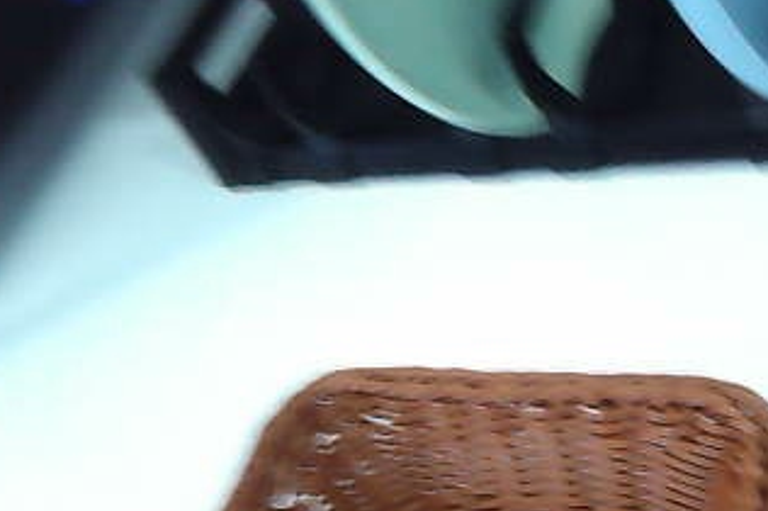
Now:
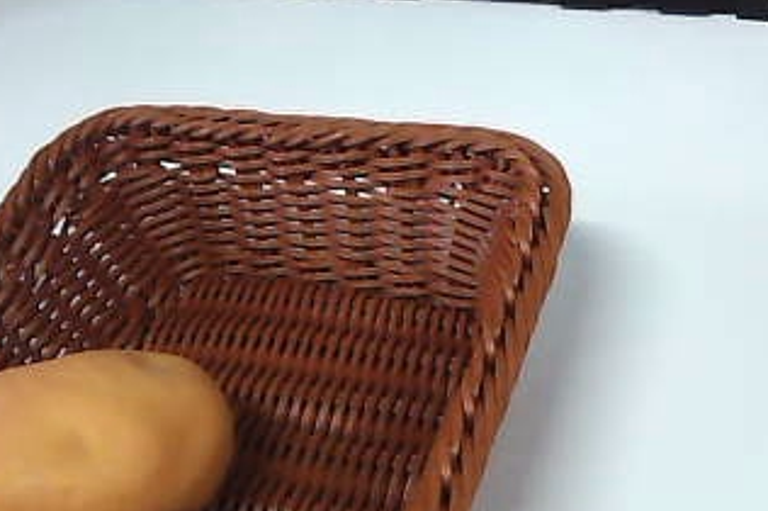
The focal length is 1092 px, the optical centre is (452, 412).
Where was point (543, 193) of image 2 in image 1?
[764, 455]
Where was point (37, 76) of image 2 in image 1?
[249, 296]
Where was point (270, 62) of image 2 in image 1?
[464, 259]
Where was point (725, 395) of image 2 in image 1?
out of view
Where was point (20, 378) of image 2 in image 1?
out of view
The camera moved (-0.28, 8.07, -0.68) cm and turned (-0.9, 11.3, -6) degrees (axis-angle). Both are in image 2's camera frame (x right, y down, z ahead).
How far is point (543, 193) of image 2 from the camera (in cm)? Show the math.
Same point in image 1: (764, 455)
Lens distortion: small
Without the rotation = (764, 455) rotated by (0.9, -11.3, 6) degrees = (536, 457)
Parallax in y = 457 - 193 = 264 px
Pixels from centre = 457 - 412 = 45 px
Depth = (focal length * move down - pixels from centre * move ahead) / parallax = (1092 * 8.07 - 45 * (-0.68)) / 264 = (8812.44 - (-30.6)) / 264 = 8843.04 / 264 = 33.5 cm
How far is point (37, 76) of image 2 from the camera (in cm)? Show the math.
Same point in image 1: (249, 296)
Lens distortion: small
Without the rotation = (249, 296) rotated by (0.9, -11.3, 6) degrees = (30, 238)
Parallax in y = 238 - 76 = 162 px
Pixels from centre = 238 - 412 = -174 px
Depth = (focal length * move down - pixels from centre * move ahead) / parallax = (1092 * 8.07 - (-174) * (-0.68)) / 162 = (8812.44 - 118.32) / 162 = 8694.12 / 162 = 53.7 cm
